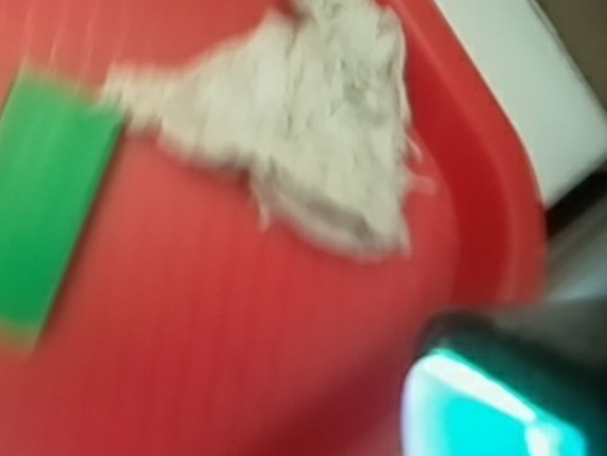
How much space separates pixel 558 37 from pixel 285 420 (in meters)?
0.14

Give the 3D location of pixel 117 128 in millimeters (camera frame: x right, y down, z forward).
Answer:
(-48, -26, 154)

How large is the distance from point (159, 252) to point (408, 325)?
2.99 inches

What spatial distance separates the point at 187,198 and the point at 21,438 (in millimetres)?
79

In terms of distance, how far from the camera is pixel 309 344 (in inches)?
7.06

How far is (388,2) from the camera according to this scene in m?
0.16

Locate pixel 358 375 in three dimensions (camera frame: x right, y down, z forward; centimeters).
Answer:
(1.6, 4.2, 18.1)

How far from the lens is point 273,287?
0.18 meters

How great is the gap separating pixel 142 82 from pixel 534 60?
0.404 feet

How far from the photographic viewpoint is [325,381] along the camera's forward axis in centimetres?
18.0

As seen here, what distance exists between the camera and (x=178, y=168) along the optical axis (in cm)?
16.5

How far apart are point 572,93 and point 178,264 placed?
0.14 m

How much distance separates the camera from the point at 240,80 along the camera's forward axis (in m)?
0.16

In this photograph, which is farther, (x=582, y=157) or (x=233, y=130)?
(x=582, y=157)

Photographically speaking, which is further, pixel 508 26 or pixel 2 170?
pixel 508 26

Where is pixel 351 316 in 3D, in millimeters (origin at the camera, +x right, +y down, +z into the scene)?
(14, 26, 183)

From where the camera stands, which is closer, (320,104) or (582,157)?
(320,104)

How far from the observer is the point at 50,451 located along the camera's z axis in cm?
15.8

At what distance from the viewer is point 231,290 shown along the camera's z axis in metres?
0.17

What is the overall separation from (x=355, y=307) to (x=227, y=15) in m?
0.09

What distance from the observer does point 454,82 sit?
0.552 ft
